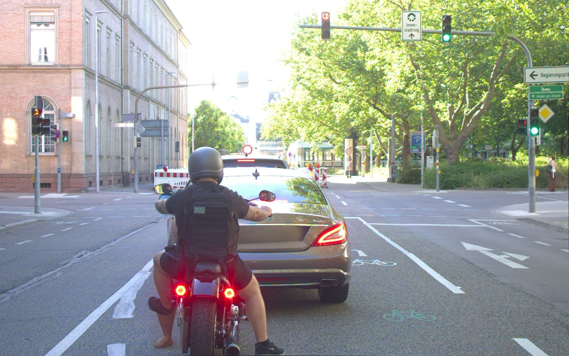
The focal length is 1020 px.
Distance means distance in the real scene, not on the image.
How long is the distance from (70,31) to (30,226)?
81.4 ft

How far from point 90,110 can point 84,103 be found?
1.36ft

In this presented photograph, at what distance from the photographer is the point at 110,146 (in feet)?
177

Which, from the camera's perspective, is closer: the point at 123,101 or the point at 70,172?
the point at 70,172

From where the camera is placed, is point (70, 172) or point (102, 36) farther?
point (102, 36)

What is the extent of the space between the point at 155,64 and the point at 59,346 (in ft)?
205

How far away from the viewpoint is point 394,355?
8.03m

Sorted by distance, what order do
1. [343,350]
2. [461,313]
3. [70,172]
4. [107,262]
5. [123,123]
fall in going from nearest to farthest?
1. [343,350]
2. [461,313]
3. [107,262]
4. [70,172]
5. [123,123]

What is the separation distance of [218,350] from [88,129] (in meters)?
42.5

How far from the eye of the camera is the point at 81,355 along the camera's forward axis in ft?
26.4

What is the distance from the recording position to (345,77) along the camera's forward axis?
7628cm

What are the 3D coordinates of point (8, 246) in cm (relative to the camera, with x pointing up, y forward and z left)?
(-133, 1876, 506)

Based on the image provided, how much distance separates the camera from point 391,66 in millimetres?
58206

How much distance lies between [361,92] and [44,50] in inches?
1181

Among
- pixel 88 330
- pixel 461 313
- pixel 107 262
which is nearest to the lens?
pixel 88 330

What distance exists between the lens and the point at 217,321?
6817 mm

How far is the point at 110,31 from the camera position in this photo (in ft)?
177

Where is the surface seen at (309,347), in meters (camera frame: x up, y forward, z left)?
(-1.42, 8.37, -0.22)

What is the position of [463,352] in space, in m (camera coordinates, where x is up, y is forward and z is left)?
(-1.43, 8.21, -1.46)

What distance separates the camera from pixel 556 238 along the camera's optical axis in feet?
70.1

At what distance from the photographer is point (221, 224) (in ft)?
23.1

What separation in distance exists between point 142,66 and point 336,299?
178 feet
